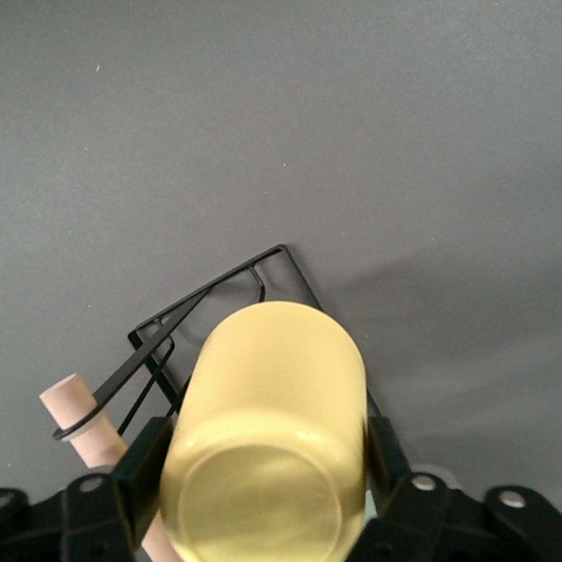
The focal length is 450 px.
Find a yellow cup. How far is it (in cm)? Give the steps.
Location: (265, 471)
Endpoints: (175, 432), (364, 432)
Size in pixels = 364 - 175 = 189 px
Real size: about 5.6 cm
Depth = focal length * real size / size in pixels = 450 * 5.6 / 189 = 13.3 cm
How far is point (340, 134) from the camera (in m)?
0.295
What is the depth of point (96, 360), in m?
0.342
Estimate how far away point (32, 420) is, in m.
0.359
